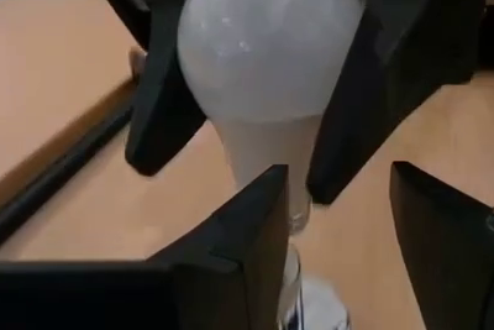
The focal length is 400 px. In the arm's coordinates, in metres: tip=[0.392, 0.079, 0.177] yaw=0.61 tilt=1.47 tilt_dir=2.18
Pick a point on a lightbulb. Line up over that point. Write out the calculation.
Lightbulb: pixel (269, 36)
Going straight down, the gripper lands at: (342, 183)
Gap right in the picture ~ -0.018 m
Gap up in the picture ~ 0.003 m
Picture right, in the arm's axes = (cos(yaw), sin(yaw)) = (cos(0.61), sin(0.61)) = (0.820, 0.573)
Picture up, in the arm's axes = (-sin(yaw), cos(yaw)) = (-0.573, 0.820)
Move = gap right * picture right + gap up * picture up = -0.018 * (0.820, 0.573) + 0.003 * (-0.573, 0.820) = (-0.016, -0.008) m
Target = tip + move = (0.392, 0.079) + (-0.016, -0.008) = (0.376, 0.071) m
Distance to move = sqrt((-0.016)**2 + (-0.008)**2) = 0.018 m
Lined up already (within 0.02 m)? 0.018 < 0.02, so yes
